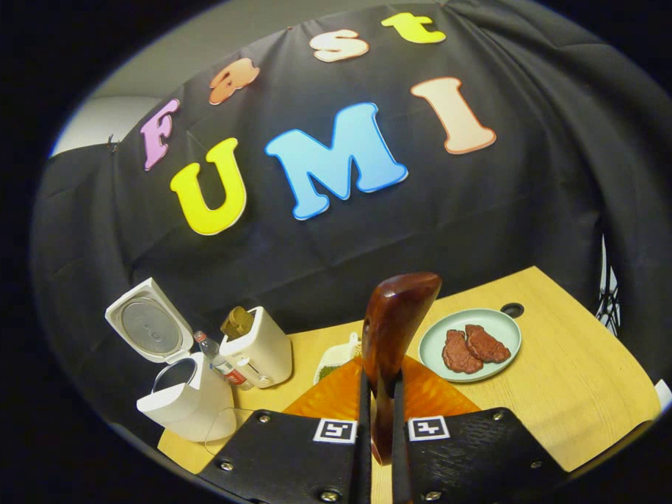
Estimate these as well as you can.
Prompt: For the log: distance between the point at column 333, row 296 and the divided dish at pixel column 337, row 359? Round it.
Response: Roughly 27 cm.

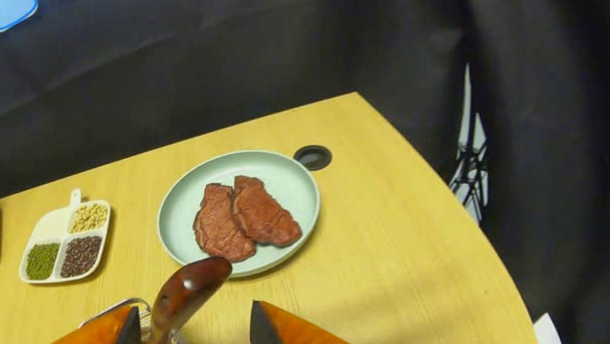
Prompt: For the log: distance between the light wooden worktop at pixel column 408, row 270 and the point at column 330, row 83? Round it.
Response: Roughly 43 cm.

